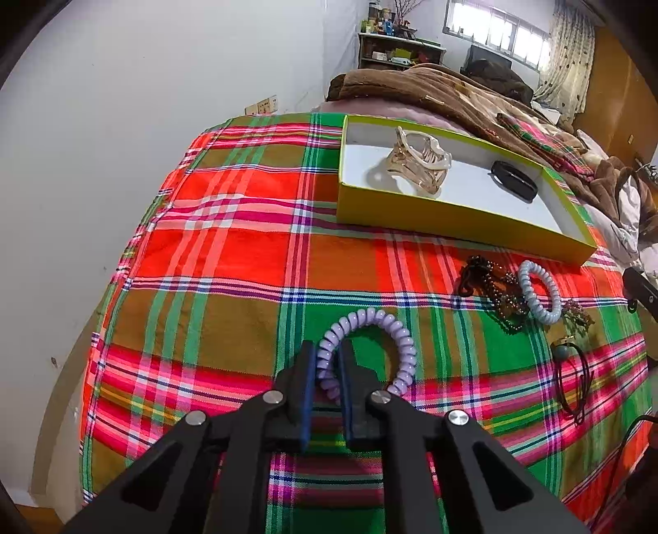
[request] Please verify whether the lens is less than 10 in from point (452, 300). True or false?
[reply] true
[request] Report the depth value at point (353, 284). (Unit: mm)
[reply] 149 mm
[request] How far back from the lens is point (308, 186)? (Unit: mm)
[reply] 203 mm
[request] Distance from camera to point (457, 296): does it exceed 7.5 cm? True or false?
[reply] true
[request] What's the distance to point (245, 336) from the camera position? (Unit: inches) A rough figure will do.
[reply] 5 in
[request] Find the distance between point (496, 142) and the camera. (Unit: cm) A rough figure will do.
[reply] 37 cm
